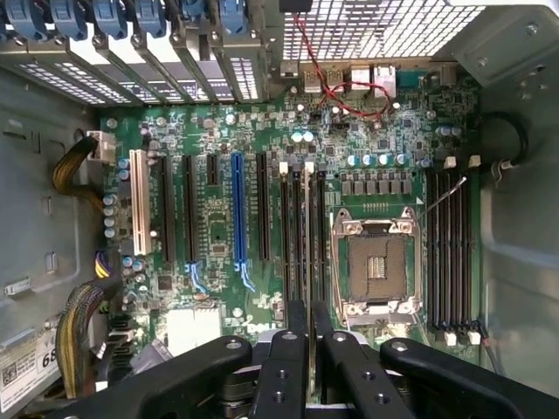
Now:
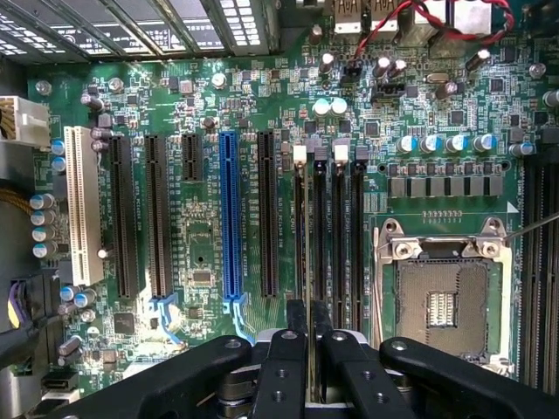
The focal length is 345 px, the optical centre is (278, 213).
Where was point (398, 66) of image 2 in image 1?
[344, 113]
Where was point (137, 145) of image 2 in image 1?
[175, 161]
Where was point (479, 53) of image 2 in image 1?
[394, 105]
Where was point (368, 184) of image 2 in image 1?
[327, 186]
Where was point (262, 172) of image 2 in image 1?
[259, 179]
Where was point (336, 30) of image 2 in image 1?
[306, 90]
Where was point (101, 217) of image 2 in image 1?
[150, 210]
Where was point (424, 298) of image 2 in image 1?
[365, 260]
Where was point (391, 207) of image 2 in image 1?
[343, 201]
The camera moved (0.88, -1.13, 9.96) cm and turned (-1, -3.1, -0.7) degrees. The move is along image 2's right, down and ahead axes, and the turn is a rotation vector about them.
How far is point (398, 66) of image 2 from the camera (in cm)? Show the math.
Same point in image 1: (344, 113)
Lens distortion: small
Corrected for the turn = (344, 113) rotated by (1, 3.1, 0.7) degrees = (365, 106)
Parallax in y = 106 - 66 = 40 px
Pixels from centre = 106 - 213 = -107 px
Depth = (focal length · move down - pixels from centre · move ahead) / parallax = (345 · (-1.13) - (-107) · 9.96) / 40 = (-389.85 - (-1065.72)) / 40 = 675.87 / 40 = 16.9 cm
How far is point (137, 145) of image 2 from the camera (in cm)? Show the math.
Same point in image 1: (175, 161)
Lens distortion: small
Corrected for the turn = (175, 161) rotated by (1, 3.1, 0.7) degrees = (195, 154)
Parallax in x = 195 - 137 = 58 px
Pixels from centre = 195 - 278 = -83 px
Depth = (focal length · move right - pixels from centre · move ahead) / parallax = (345 · 0.88 - (-83) · 9.96) / 58 = (303.6 - (-826.68)) / 58 = 1130.28 / 58 = 19.5 cm
